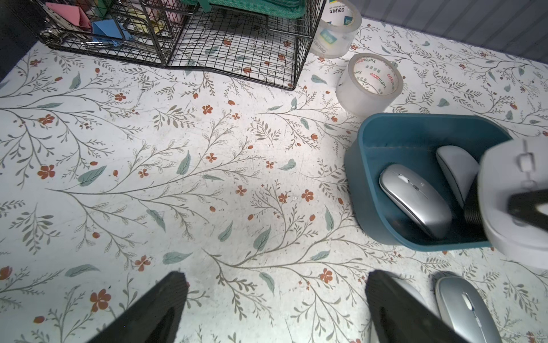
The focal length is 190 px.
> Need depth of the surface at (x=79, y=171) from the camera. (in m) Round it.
~0.24 meters
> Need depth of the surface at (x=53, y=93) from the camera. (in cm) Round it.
~28 centimeters
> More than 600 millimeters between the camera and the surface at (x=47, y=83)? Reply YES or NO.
NO
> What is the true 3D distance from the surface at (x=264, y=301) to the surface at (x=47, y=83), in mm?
~416 millimeters
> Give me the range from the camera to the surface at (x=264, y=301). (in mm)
~216 millimeters
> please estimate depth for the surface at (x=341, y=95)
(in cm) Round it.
~33 centimeters
